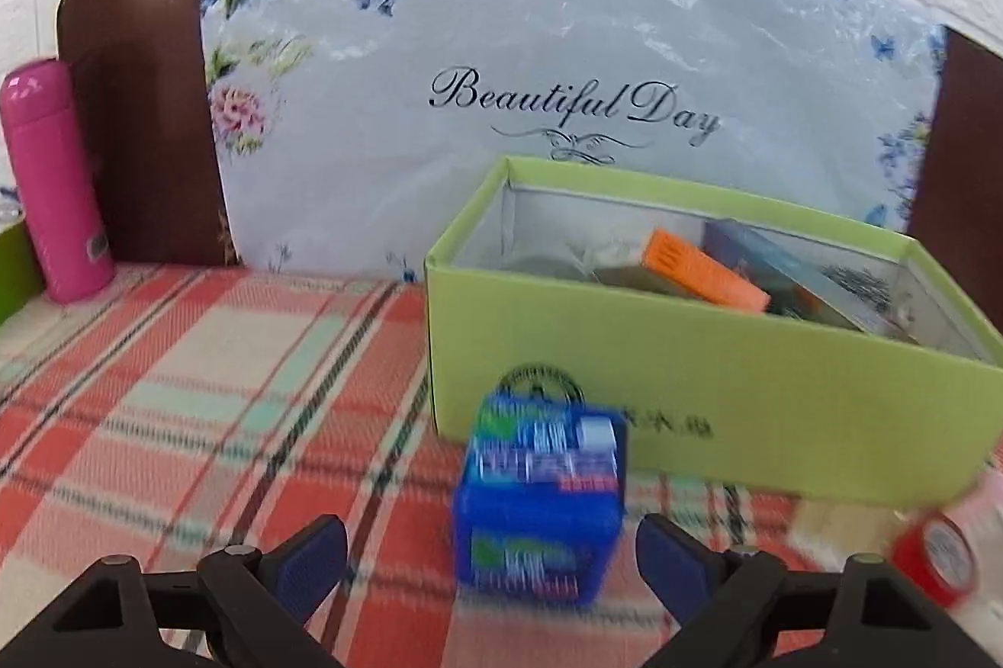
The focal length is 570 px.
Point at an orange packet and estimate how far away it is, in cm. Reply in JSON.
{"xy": [673, 258], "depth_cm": 23.3}
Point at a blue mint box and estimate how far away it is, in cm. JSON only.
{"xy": [538, 506], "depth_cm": 17.0}
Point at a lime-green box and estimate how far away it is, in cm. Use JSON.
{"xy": [775, 403], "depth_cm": 20.5}
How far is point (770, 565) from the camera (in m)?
0.09
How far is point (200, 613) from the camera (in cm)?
8.6
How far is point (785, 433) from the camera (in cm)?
21.4
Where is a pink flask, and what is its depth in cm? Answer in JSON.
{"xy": [46, 152], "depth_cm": 28.9}
